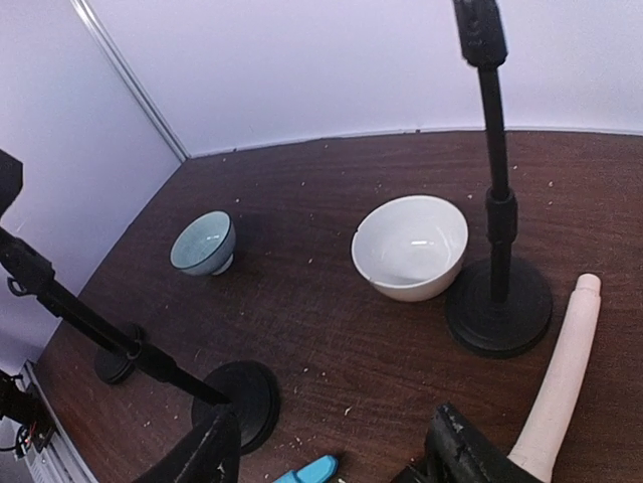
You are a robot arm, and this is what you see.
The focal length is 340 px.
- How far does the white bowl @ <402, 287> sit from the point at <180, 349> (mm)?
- 318 millimeters
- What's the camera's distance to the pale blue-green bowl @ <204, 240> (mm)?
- I'd estimate 522 millimeters.
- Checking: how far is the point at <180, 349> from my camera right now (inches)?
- Estimated at 16.7 inches.
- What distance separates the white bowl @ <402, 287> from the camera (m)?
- Depth: 0.291 meters.
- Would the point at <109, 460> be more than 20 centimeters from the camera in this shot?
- yes
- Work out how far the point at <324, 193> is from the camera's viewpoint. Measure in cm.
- 53.4 centimeters or so.
